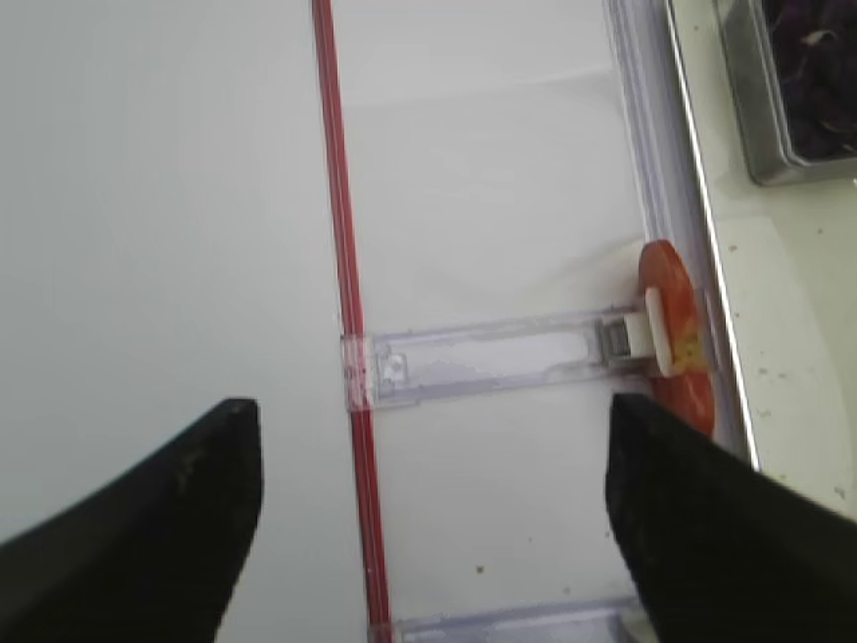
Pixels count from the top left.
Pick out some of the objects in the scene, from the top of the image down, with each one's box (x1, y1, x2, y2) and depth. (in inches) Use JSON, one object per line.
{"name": "metal container", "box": [718, 0, 857, 185], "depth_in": 12.8}
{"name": "purple leafy vegetable", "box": [762, 0, 857, 161], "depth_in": 13.1}
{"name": "red plastic piece", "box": [639, 240, 715, 437], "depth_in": 11.0}
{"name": "clear plastic strip", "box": [343, 305, 647, 410], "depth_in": 13.5}

